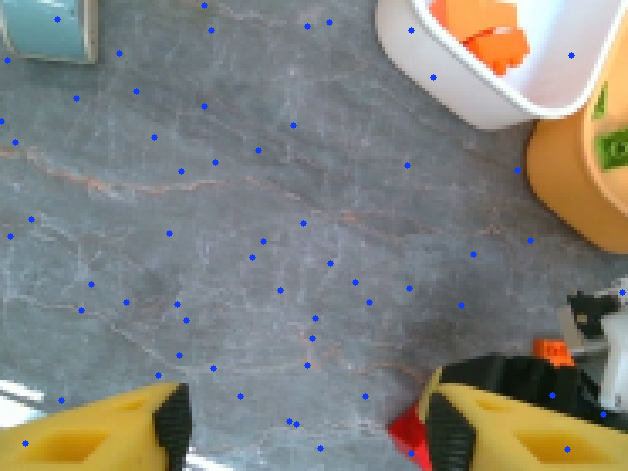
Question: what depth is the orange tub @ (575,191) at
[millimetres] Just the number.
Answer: 319

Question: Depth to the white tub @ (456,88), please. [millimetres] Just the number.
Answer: 299

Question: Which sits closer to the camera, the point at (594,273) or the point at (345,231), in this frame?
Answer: point at (345,231)

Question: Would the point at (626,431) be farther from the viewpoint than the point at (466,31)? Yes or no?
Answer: No

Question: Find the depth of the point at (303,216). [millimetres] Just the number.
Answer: 286

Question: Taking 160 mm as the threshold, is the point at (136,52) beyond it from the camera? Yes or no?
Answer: Yes

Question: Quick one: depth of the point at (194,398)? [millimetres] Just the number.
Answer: 250

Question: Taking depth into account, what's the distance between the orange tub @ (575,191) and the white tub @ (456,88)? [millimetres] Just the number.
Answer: 119

